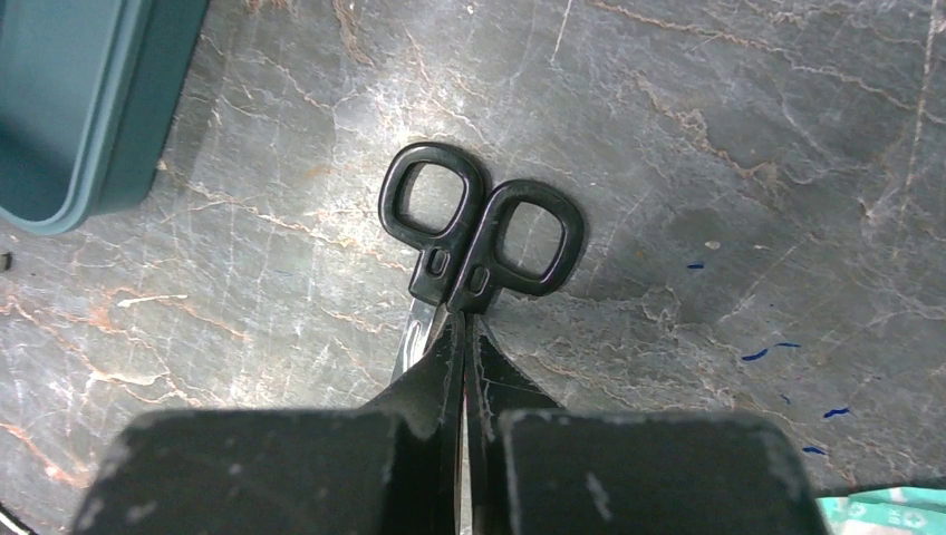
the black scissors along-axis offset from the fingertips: 0.013 m
